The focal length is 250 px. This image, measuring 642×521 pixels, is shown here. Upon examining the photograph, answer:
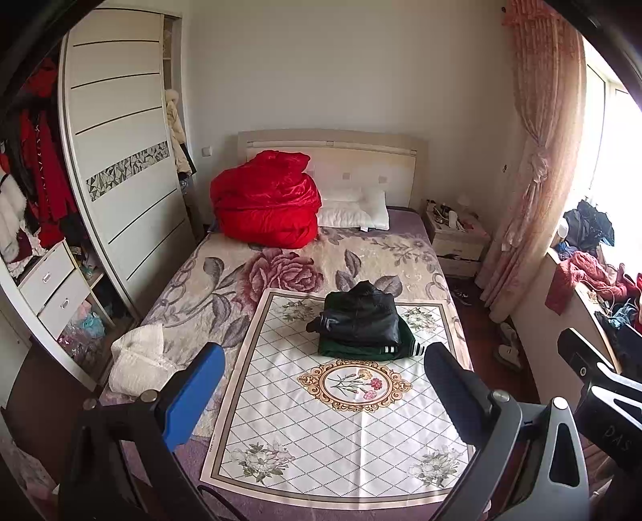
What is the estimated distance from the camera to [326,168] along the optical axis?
1692 millimetres

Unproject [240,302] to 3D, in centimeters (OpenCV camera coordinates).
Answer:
(-36.8, 14.2, 105.4)

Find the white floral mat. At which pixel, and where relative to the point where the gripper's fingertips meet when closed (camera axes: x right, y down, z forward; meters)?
(321, 441), offset (-0.001, 0.479, 0.479)

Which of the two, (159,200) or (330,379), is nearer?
(330,379)

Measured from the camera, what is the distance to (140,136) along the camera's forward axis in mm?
1119

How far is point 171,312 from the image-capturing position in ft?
3.192

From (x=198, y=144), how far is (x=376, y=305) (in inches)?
77.00

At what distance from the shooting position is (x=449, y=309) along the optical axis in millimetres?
1045

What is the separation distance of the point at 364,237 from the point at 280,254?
1.734ft

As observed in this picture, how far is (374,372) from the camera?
0.801 meters

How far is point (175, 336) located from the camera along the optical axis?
2.880ft

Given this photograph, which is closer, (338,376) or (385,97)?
(338,376)

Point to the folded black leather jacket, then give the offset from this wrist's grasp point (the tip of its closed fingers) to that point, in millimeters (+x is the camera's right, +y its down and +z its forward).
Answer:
(363, 317), offset (151, 132, 739)

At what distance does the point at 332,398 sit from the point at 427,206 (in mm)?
1664

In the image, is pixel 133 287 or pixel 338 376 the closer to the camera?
pixel 338 376

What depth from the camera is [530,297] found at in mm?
1250

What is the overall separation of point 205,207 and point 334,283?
1.666 meters

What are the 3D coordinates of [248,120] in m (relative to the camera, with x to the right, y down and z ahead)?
(-0.571, -1.178, 1.589)

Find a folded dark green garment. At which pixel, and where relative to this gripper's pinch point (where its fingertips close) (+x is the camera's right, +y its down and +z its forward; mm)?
[368,351], offset (164, 251, 696)

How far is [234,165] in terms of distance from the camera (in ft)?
6.031
